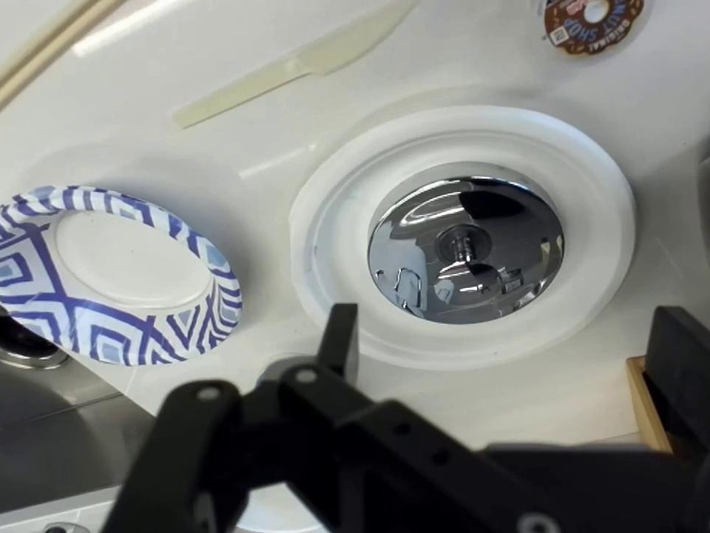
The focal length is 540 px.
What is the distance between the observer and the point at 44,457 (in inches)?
33.08

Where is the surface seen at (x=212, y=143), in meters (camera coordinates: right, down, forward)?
(-0.082, -0.071, 0.322)

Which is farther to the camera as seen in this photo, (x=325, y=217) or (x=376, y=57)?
(x=325, y=217)

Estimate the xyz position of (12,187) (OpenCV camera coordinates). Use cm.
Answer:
(-21.0, -4.9, 35.4)

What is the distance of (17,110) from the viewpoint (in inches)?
12.48

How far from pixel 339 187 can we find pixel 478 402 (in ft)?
0.894

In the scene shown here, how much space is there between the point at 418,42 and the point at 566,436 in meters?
0.415

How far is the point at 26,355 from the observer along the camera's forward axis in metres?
0.782

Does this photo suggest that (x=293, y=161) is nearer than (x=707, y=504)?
No

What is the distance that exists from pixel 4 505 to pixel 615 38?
3.085ft

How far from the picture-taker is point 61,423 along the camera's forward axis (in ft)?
2.877

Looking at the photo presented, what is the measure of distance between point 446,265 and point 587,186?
4.13 inches

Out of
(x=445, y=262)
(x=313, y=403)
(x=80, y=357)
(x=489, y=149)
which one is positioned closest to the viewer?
(x=313, y=403)

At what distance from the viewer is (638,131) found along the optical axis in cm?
29.6

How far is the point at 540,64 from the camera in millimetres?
275

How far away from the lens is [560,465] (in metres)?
0.089

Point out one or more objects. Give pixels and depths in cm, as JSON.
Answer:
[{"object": "plastic knife", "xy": [304, 69], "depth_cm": 28.7}, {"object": "chrome lid", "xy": [466, 270], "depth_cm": 37.0}, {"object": "white plate", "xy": [333, 244], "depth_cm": 36.0}, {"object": "patterned bowl", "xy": [137, 259], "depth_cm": 37.5}, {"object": "coffee pod", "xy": [577, 29], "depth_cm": 21.9}]

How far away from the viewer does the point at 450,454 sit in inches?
3.31
